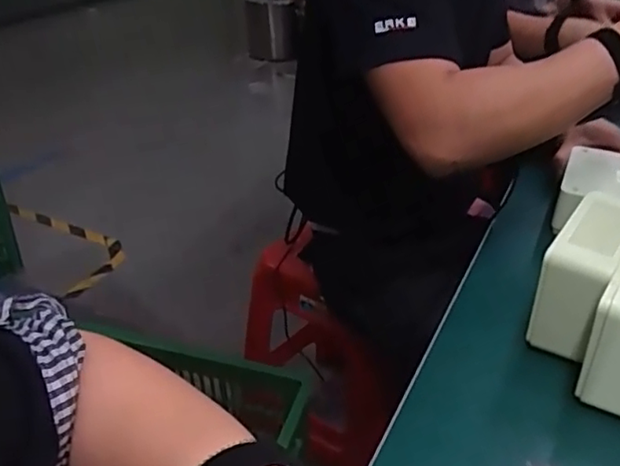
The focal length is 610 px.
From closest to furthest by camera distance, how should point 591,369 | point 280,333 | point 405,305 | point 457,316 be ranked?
1. point 591,369
2. point 457,316
3. point 405,305
4. point 280,333

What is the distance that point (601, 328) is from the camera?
44.5cm

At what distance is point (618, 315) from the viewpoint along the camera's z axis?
0.434 meters

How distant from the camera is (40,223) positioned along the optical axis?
2.121 metres

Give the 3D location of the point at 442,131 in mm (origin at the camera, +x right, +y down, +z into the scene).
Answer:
(131, -99, 594)

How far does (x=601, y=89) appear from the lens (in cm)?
60.8

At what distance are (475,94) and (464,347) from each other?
249mm

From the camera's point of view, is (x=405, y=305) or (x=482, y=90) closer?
(x=482, y=90)

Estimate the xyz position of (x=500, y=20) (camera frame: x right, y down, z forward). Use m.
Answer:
(0.309, -0.343, 0.972)

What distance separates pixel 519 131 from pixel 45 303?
471 millimetres

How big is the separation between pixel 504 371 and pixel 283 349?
2.983 ft

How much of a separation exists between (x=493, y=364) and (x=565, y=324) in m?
0.070

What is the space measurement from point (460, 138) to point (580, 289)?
19.3cm

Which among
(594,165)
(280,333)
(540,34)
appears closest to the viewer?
(594,165)

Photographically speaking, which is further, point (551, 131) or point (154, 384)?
point (551, 131)

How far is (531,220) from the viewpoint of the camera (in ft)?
2.320

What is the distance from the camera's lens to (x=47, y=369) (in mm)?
305

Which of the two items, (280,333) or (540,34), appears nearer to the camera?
(540,34)

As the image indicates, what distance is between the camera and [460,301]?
606mm

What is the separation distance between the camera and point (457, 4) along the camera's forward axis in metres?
0.814

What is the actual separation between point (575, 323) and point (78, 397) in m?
0.383

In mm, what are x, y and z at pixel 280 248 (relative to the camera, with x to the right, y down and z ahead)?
(-53, 28, 1139)

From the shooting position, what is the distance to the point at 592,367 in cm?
46.2
